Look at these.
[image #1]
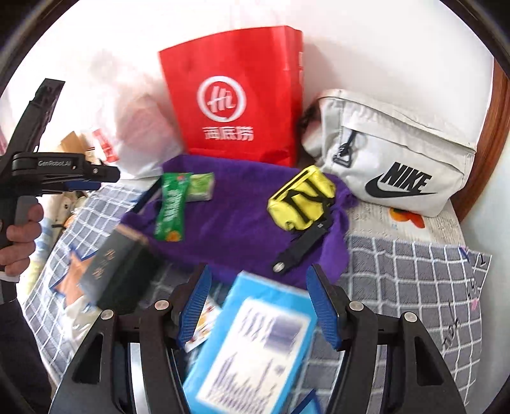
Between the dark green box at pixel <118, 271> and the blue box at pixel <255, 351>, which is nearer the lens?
The blue box.
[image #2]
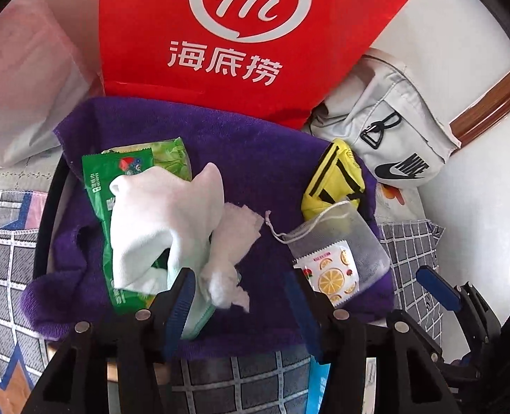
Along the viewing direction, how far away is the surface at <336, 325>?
2.7 in.
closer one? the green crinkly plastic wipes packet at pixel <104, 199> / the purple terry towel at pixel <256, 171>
The green crinkly plastic wipes packet.
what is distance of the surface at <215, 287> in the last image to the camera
5.4 in.
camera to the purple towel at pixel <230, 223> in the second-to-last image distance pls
11.9 in.
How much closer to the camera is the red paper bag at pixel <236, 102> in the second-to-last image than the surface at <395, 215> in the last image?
2.2 in.
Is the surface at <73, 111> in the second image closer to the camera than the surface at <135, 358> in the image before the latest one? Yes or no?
Yes.
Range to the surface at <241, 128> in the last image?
8.2 in.
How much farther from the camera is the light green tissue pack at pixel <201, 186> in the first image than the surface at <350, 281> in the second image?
5.0 in.
